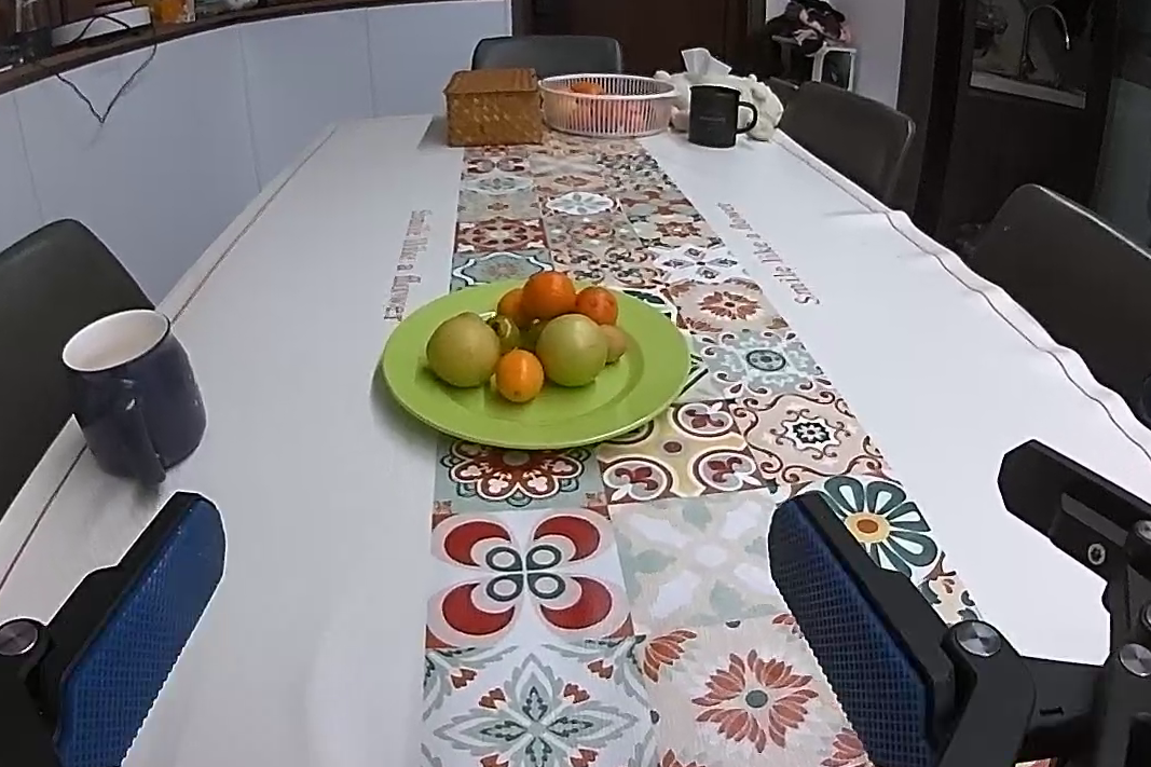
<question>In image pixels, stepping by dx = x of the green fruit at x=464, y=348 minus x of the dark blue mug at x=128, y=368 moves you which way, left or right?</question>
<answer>Right</answer>
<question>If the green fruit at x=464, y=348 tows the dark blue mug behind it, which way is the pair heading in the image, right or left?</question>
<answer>Right</answer>
